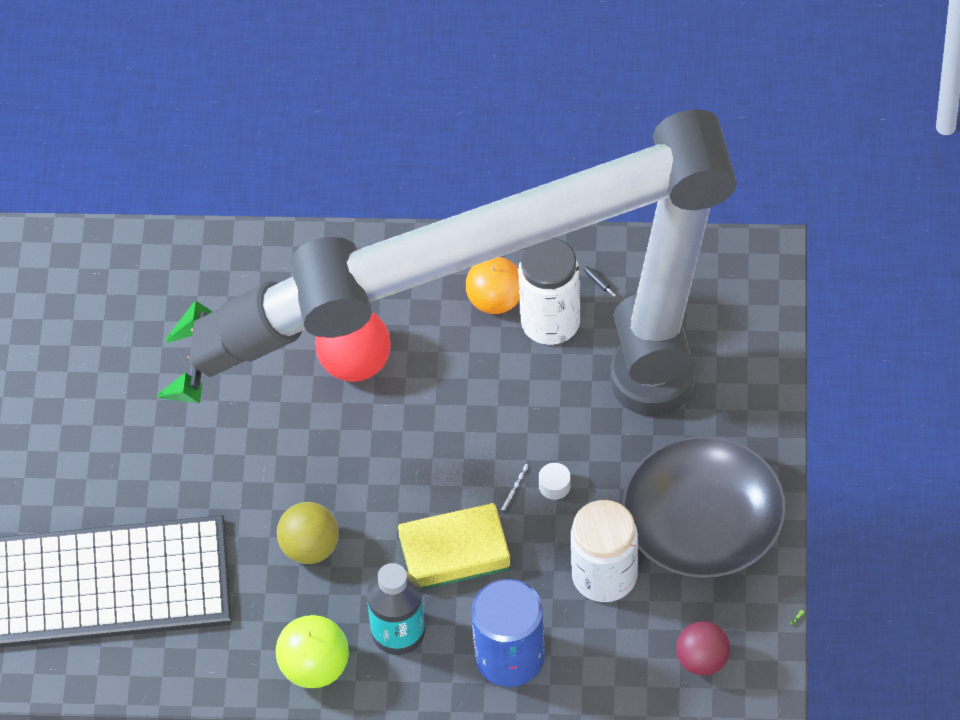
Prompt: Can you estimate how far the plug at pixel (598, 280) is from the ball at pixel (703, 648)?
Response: 0.50m

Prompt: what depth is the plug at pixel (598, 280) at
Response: 4.55m

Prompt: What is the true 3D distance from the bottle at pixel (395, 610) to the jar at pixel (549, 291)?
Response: 0.42m

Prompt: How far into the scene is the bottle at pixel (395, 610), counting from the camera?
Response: 4.24m

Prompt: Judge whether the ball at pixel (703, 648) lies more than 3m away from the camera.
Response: yes

